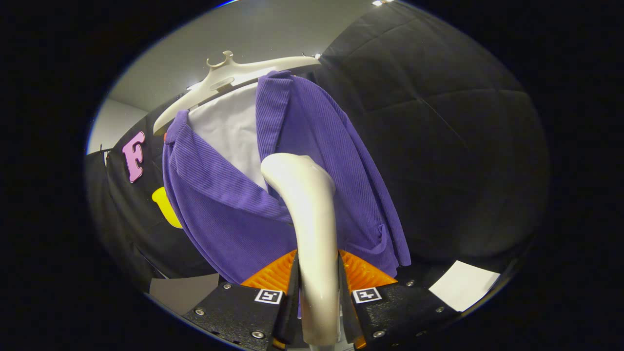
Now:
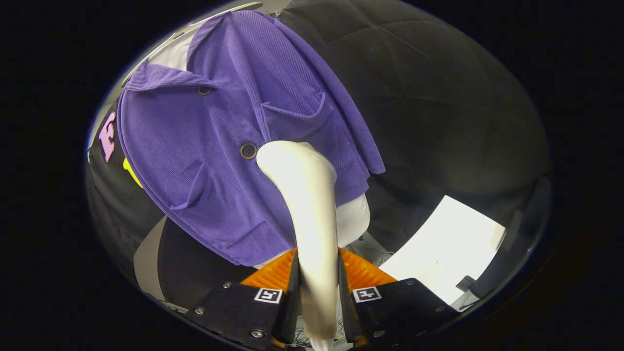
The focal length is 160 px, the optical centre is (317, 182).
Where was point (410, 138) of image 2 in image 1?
[432, 216]
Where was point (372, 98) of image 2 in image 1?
[404, 180]
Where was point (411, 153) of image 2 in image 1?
[432, 229]
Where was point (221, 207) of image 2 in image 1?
hidden
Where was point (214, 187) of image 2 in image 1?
hidden
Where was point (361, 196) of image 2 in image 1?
hidden
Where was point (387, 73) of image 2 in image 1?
[420, 159]
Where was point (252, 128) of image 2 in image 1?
hidden
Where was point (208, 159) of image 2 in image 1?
hidden
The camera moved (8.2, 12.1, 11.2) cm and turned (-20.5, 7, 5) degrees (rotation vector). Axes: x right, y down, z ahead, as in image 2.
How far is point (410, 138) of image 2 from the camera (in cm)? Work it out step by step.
Match in image 1: (432, 216)
Lens distortion: too large to triangulate
Estimated depth ≈ 55.2 cm
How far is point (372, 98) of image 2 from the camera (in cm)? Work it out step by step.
Match in image 1: (404, 180)
Lens distortion: too large to triangulate
Estimated depth ≈ 56.2 cm
